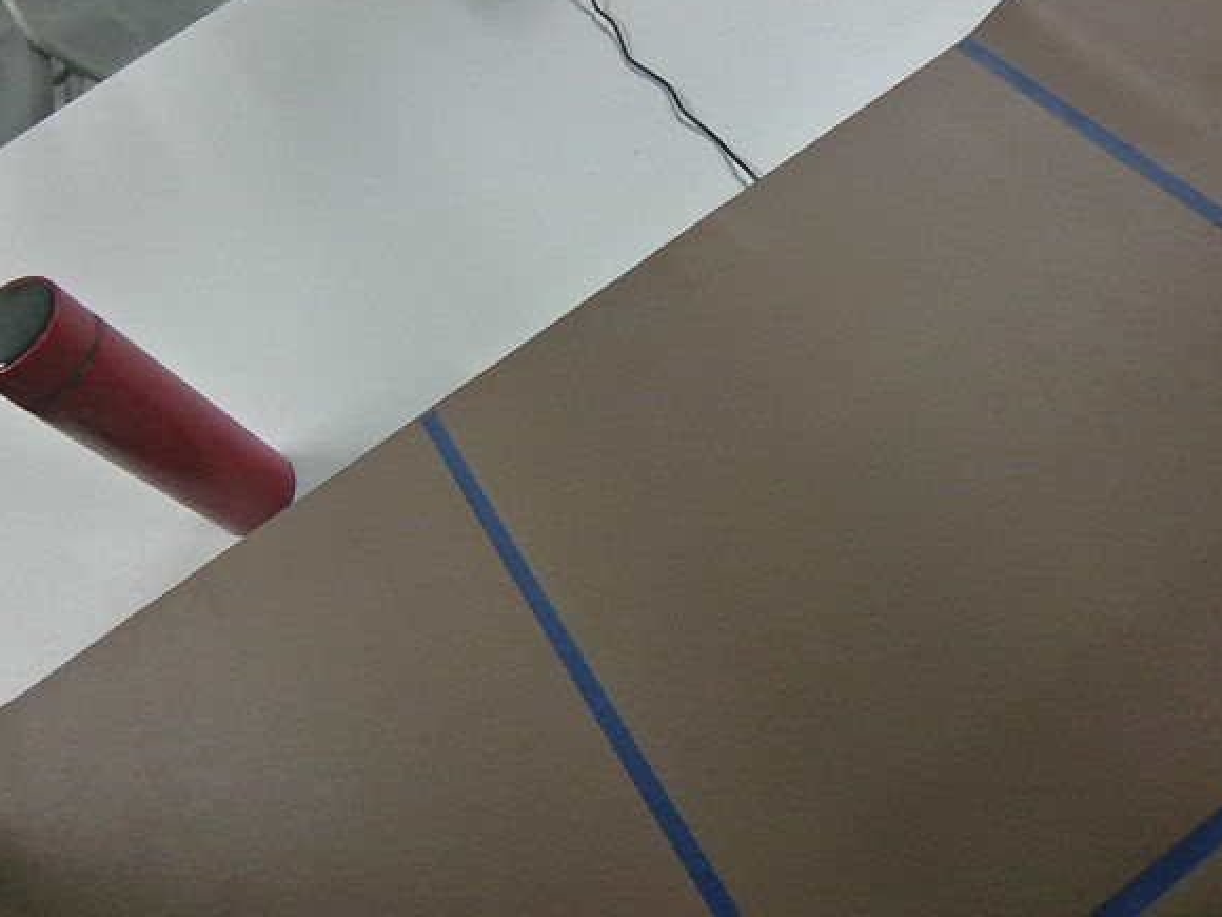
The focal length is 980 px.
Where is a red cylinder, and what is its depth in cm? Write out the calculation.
Location: (66, 363)
Edges: (100, 452), (163, 368)
Apparent size = √((163 - 100)² + (452 - 368)²) = 105 px
Real size ≈ 6.3 cm
Distance = focal length × real size / apparent size = 980 × 6.3 / 105 = 58.8 cm
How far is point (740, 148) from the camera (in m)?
0.755
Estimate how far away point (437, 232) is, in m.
0.794
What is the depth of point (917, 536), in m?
0.467
